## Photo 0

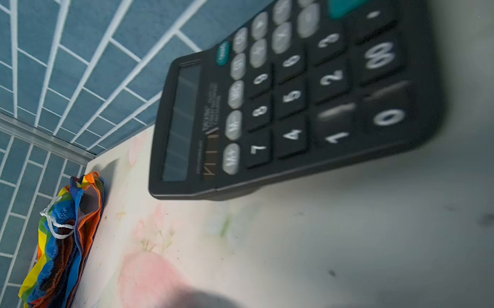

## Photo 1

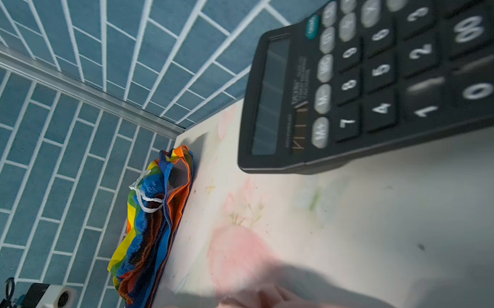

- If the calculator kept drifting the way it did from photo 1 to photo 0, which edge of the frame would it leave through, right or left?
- Left.
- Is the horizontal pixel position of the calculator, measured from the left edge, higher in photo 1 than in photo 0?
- Yes.
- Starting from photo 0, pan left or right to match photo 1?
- Left.
